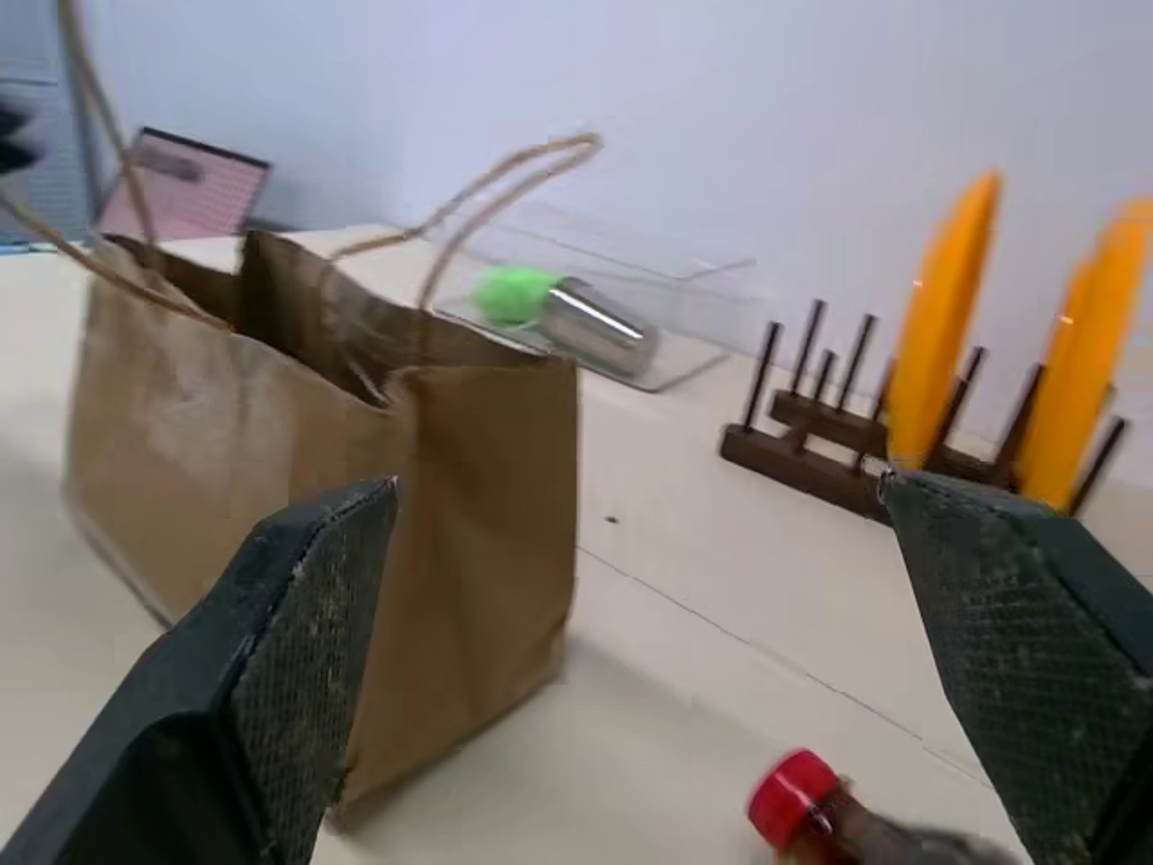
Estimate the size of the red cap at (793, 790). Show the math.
Actual size ≈ 2.9 cm
Edge pixels: (759, 832), (820, 758)
Size in the image = √((820 - 759)² + (832 - 758)²) = 96 px
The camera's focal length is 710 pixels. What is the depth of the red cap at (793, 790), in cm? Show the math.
Depth = focal length × actual size / size in the image = 710 × 2.9 / 96 = 21.4 cm
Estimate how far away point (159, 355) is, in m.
0.24
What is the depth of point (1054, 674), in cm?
6.7
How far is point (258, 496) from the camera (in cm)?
19.2
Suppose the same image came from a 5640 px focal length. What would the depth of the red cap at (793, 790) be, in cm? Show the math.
Depth = focal length × actual size / size in the image = 5640 × 2.9 / 96 = 170.4 cm
